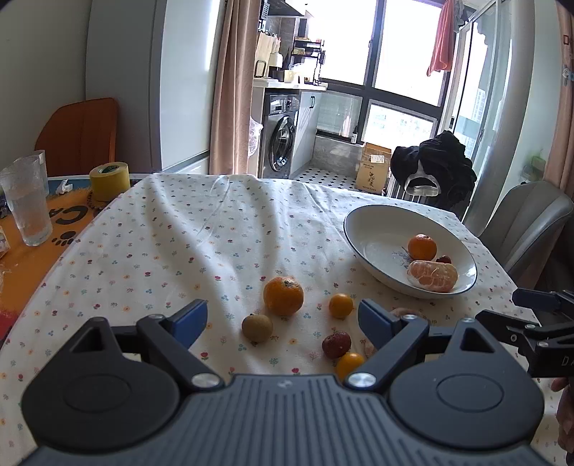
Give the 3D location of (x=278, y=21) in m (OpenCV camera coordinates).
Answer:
(-0.056, -2.291, 2.118)

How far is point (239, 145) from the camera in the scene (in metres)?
1.279

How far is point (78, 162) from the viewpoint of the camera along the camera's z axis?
77.9 cm

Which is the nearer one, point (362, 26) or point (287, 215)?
point (287, 215)

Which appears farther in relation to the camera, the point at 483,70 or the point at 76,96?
the point at 483,70

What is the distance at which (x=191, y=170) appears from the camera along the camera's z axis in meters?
1.085

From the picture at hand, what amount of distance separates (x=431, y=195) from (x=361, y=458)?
4.246 feet

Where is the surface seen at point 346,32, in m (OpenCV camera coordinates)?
(0.656, -2.159, 2.110)

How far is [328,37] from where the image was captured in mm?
2210

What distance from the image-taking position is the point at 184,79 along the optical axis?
836 mm

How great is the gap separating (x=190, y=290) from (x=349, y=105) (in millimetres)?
2805

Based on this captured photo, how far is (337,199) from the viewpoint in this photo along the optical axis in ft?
1.652

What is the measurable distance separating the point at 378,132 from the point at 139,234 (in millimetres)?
2779

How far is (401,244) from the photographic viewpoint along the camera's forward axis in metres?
0.386

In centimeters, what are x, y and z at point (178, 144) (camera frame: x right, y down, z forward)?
(-41.9, -37.5, 95.2)

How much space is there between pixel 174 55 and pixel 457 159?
1279mm

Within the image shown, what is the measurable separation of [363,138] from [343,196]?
2.429 m

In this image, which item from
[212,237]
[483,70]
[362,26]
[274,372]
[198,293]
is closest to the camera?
[274,372]

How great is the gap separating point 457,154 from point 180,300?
4.244 feet

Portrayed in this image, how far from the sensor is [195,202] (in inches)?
16.78

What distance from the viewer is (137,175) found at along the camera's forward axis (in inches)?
20.24

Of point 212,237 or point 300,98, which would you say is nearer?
point 212,237

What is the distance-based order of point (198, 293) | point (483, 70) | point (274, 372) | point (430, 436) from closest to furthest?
point (430, 436) → point (274, 372) → point (198, 293) → point (483, 70)
